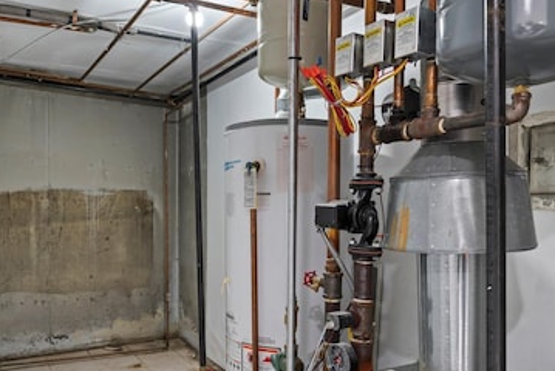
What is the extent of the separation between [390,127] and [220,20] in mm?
1965

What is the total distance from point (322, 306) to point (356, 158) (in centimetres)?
68

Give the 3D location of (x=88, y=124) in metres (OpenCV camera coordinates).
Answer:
(-1.76, -0.56, 4.77)

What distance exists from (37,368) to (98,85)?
250 cm

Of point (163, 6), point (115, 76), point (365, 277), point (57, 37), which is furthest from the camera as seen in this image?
point (115, 76)

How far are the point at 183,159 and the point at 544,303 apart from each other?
398cm

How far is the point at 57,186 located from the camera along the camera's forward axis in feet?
15.2

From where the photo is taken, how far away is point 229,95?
154 inches

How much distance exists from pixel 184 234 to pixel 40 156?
1472 mm

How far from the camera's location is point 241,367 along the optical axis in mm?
2098

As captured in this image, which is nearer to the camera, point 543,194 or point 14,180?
point 543,194

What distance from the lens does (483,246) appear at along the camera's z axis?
1.06m

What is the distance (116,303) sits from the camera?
483 centimetres

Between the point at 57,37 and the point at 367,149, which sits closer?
the point at 367,149

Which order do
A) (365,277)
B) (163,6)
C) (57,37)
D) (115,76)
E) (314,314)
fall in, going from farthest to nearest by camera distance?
1. (115,76)
2. (57,37)
3. (163,6)
4. (314,314)
5. (365,277)

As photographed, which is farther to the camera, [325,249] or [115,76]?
[115,76]

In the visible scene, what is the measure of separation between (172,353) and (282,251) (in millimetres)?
3045

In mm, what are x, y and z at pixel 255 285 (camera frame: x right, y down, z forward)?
(-88, 406, 2038)

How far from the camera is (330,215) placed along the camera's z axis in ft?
4.81

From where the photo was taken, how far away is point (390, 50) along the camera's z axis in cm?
135

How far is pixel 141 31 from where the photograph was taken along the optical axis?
328 cm

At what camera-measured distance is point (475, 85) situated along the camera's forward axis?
1.20 m

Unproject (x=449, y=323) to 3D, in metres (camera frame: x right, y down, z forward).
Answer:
(0.40, 0.32, 1.18)
